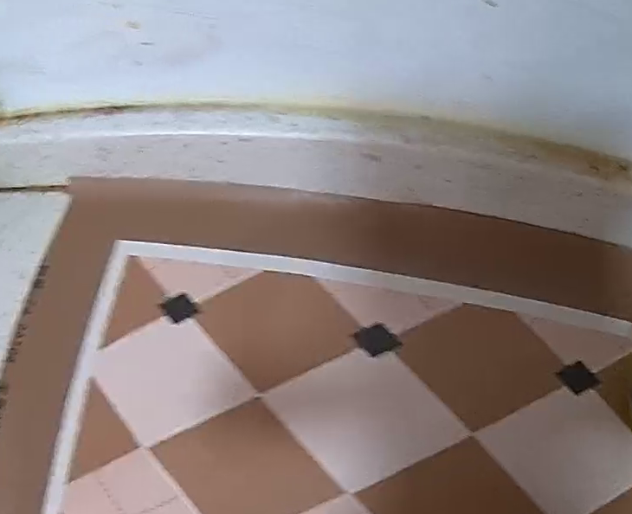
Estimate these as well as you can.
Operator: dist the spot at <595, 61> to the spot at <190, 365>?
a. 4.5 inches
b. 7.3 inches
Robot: b
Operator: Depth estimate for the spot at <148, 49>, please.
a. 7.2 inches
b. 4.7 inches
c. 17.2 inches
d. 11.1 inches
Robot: a
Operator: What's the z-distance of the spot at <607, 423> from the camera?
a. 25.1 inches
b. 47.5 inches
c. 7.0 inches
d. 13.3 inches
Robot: c
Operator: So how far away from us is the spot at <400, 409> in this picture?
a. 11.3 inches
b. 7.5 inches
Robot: b
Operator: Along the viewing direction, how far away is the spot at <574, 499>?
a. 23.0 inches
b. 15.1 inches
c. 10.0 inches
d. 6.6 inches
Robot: d
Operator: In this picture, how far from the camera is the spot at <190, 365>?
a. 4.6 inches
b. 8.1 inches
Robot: b
